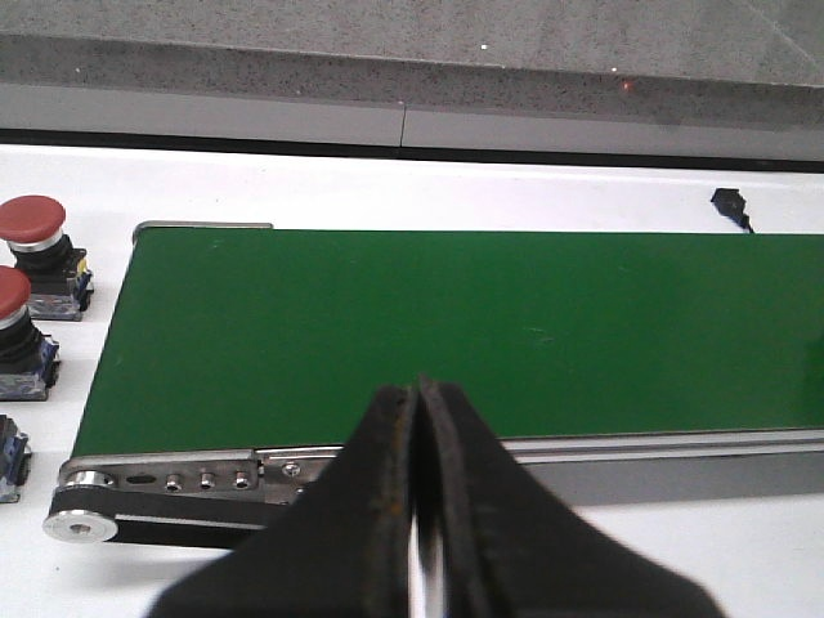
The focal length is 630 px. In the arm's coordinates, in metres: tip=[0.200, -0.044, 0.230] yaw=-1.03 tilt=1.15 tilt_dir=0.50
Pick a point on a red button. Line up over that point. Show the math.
Red button: at (30, 218)
Spot straight below the gripper: below the image
Gap right in the image: about -0.199 m
Gap up in the image: about 0.221 m
Image right, in the arm's axes = (cos(yaw), sin(yaw)) = (cos(-1.03), sin(-1.03)) = (0.515, -0.857)
Image up, in the arm's axes = (-sin(yaw), cos(yaw)) = (0.857, 0.515)
Move = gap right * image right + gap up * image up = -0.199 * (0.515, -0.857) + 0.221 * (0.857, 0.515) = (0.087, 0.284) m
Target = tip + move = (0.200, -0.044) + (0.087, 0.284) = (0.287, 0.240) m
Distance to move = sqrt(0.087^2 + 0.284^2) = 0.297 m
Lined up before moving (within 0.02 m)? 0.297 >= 0.02, so no
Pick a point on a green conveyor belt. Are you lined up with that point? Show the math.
Green conveyor belt: at (255, 337)
Spot straight below the gripper: below the image
Gap right in the image: about -0.063 m
Gap up in the image: about 0.152 m
Image right, in the arm's axes = (cos(yaw), sin(yaw)) = (cos(-1.03), sin(-1.03)) = (0.515, -0.857)
Image up, in the arm's axes = (-sin(yaw), cos(yaw)) = (0.857, 0.515)
Move = gap right * image right + gap up * image up = -0.063 * (0.515, -0.857) + 0.152 * (0.857, 0.515) = (0.098, 0.132) m
Target = tip + move = (0.200, -0.044) + (0.098, 0.132) = (0.298, 0.088) m
Distance to move = sqrt(0.098^2 + 0.132^2) = 0.164 m
Lined up (within 0.02 m)? 0.164 >= 0.02, so no
